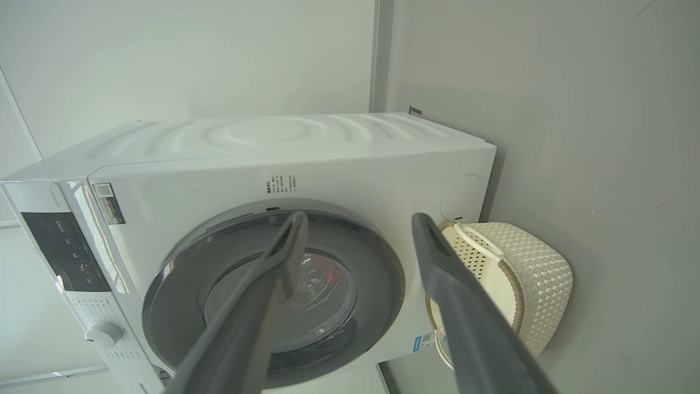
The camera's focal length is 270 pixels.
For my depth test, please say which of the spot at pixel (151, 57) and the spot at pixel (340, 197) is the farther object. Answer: The farther one is the spot at pixel (151, 57).
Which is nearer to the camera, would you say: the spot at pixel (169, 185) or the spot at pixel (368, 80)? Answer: I'd say the spot at pixel (169, 185).
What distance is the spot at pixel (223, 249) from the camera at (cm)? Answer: The camera is 39.3 cm from the spot at pixel (223, 249).
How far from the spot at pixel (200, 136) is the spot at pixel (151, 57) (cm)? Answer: About 45.5 cm, straight-line.
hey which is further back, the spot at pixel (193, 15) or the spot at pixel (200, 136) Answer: The more distant is the spot at pixel (193, 15).
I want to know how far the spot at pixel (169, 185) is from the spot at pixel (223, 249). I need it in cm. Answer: Looks like 11.5 cm.
